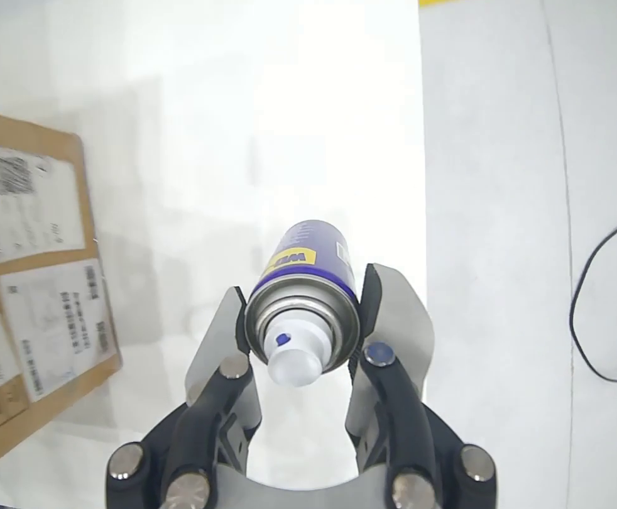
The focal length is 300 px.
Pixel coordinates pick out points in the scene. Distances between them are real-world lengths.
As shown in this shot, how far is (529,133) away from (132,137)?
2.683 feet

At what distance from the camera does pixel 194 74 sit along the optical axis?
0.864 ft

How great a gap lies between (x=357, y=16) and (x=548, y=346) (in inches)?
35.58

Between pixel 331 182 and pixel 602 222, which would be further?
pixel 602 222

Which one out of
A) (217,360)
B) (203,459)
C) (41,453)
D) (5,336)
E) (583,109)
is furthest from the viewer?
(583,109)

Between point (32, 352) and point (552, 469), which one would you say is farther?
point (552, 469)

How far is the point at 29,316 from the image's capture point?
0.227 meters

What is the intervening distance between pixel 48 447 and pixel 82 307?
0.234 m

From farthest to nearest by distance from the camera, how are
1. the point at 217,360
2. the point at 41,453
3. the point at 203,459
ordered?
the point at 41,453 → the point at 217,360 → the point at 203,459

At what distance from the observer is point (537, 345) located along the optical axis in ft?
2.504

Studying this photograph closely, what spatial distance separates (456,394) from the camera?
813 millimetres

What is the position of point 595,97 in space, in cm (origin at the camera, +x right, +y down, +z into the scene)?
(67.2, -37.0, 66.3)

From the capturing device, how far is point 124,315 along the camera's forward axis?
1.014ft

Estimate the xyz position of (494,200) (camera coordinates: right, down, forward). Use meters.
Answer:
(0.452, -0.130, 0.726)

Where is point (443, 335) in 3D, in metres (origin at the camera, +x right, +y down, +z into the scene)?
(0.358, 0.223, 0.795)

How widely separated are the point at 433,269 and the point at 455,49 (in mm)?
522

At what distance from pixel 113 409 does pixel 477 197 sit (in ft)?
2.656

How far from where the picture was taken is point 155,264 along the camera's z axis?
0.295 metres

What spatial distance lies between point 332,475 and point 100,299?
0.983 feet

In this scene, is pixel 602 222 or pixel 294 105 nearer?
pixel 294 105

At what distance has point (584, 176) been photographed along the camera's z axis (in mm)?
691

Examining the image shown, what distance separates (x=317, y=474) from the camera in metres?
0.308

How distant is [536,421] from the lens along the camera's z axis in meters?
0.789
